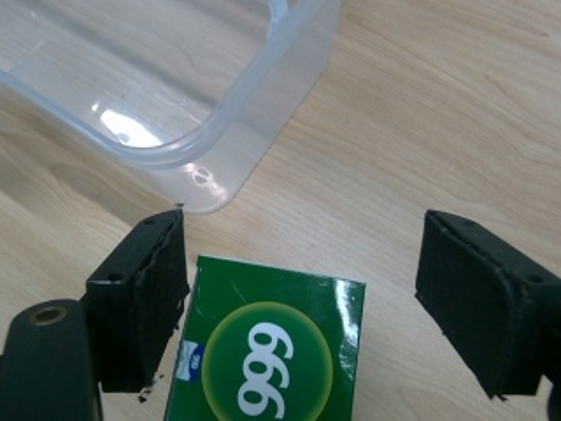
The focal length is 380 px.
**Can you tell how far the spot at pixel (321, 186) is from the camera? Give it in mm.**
262 mm

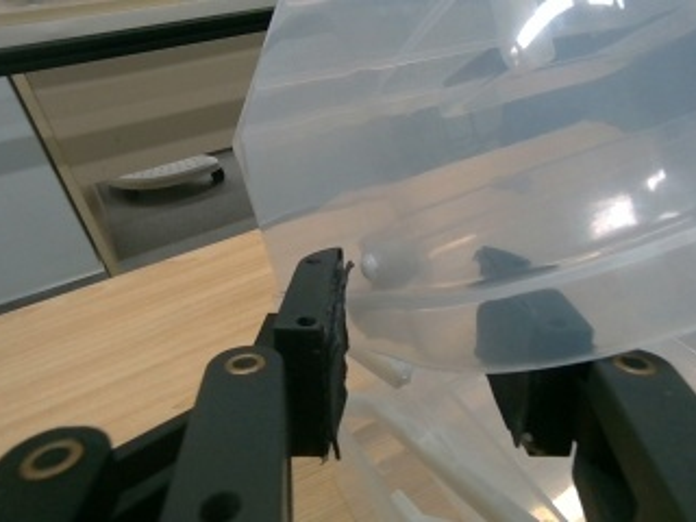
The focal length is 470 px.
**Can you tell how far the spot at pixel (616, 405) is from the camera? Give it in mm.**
62 mm

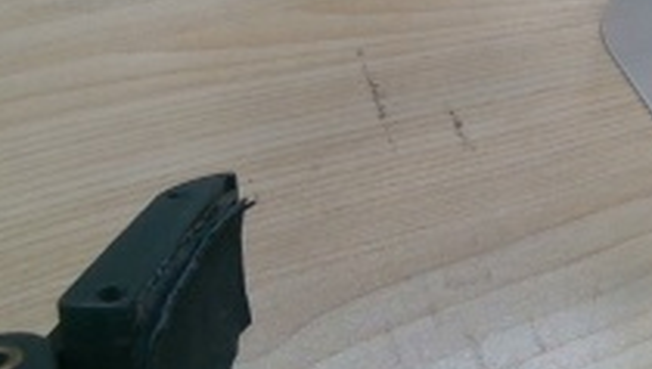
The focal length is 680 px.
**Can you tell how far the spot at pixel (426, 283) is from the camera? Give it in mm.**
202 mm

